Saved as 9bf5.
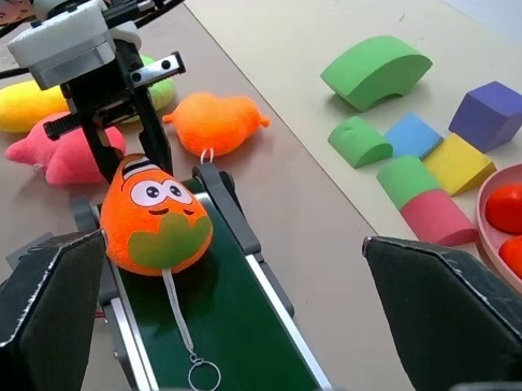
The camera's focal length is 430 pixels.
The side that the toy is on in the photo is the right.
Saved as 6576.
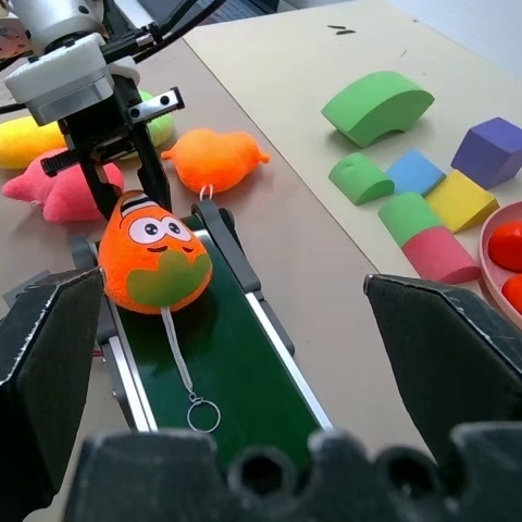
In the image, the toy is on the right.
